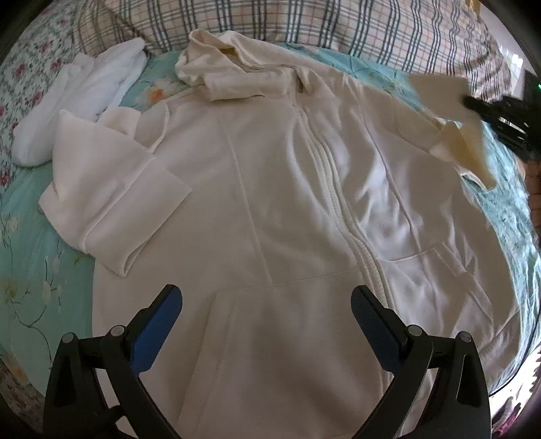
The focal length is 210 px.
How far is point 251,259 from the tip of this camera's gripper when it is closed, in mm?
47

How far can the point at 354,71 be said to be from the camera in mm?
334

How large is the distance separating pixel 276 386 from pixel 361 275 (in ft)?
0.374

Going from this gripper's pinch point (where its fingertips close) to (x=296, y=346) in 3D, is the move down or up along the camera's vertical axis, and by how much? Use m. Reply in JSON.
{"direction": "down", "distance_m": 0.056}

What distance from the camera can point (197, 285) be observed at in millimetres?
162

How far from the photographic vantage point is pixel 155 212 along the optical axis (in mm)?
187

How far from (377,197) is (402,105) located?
25.5 centimetres

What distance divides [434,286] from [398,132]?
26.4 cm

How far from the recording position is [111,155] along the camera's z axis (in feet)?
0.615

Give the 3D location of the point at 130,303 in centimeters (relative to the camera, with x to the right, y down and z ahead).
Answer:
(-11.9, 6.7, 14.5)

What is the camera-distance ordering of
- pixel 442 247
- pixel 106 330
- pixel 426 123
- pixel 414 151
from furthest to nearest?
pixel 426 123 > pixel 414 151 > pixel 442 247 > pixel 106 330

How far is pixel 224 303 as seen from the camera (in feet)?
0.509

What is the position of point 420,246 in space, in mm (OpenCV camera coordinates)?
(176, 23, 190)

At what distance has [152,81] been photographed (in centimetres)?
30.7

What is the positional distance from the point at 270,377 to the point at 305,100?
36.4 cm

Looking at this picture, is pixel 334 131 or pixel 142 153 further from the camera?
pixel 334 131

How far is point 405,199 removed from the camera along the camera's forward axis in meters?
0.221

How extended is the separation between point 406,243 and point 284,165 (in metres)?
0.164

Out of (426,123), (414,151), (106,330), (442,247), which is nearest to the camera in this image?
(106,330)

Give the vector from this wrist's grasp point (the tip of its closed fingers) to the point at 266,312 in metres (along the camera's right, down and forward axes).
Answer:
(0.001, 0.032, 0.021)

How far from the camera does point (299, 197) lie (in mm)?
201

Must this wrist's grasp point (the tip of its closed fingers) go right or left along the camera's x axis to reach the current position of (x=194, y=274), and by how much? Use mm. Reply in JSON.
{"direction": "left", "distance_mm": 60}

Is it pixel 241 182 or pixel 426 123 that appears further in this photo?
pixel 426 123

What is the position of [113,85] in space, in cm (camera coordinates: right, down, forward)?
(-31.5, -29.1, 26.5)

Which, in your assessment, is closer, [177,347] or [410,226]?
[177,347]

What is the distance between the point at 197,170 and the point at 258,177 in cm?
7.1

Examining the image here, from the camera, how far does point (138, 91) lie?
0.303 metres
